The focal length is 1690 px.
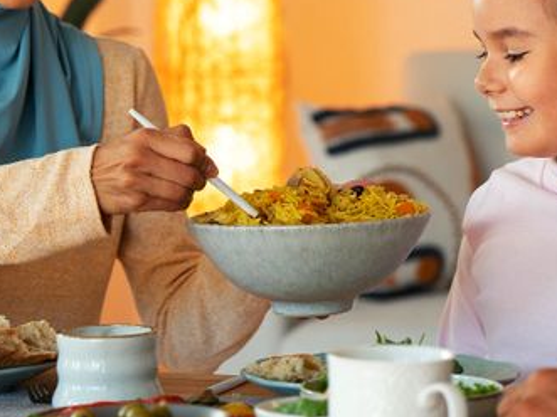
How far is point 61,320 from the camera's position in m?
2.25

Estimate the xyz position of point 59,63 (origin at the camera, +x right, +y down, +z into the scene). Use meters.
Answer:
(-0.31, -0.21, 2.41)

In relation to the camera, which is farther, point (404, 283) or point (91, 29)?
point (91, 29)

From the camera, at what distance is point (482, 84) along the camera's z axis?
1.98m

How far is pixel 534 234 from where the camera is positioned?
2010 millimetres

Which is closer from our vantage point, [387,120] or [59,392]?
[59,392]

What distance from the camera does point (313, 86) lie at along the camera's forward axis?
17.5 ft

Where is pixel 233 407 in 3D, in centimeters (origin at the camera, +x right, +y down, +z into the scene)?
(-4, 17, 148)

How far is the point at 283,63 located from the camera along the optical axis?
4.81 metres

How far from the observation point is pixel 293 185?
1.75 metres

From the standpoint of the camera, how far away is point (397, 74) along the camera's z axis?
17.1ft

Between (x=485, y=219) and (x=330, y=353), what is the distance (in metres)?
0.82

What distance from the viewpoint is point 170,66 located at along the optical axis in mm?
4750

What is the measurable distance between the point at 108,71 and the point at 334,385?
1260mm

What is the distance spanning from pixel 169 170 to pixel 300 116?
242cm

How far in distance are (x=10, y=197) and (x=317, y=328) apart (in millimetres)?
2051

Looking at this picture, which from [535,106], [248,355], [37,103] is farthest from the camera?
[248,355]

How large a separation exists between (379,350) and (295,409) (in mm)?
98

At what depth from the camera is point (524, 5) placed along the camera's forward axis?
6.51 ft

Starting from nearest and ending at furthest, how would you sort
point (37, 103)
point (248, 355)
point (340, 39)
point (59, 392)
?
point (59, 392) → point (37, 103) → point (248, 355) → point (340, 39)

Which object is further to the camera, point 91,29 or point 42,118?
point 91,29

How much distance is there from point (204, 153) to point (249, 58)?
2.92 meters

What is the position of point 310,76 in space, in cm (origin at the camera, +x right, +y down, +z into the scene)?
(10, -42, 534)
